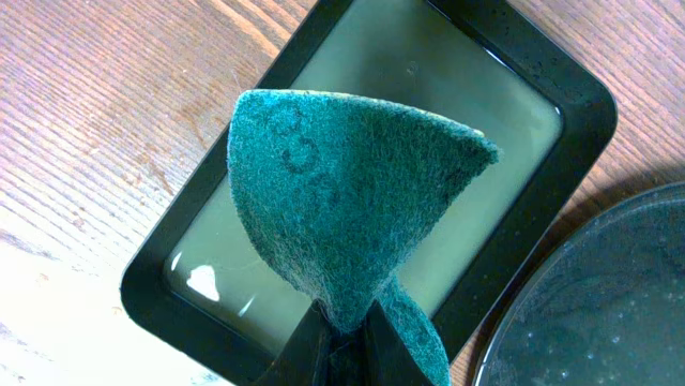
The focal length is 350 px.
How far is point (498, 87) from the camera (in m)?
0.240
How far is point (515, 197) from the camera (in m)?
0.247
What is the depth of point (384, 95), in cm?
23.3
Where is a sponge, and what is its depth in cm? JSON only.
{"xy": [353, 166], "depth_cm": 7.4}
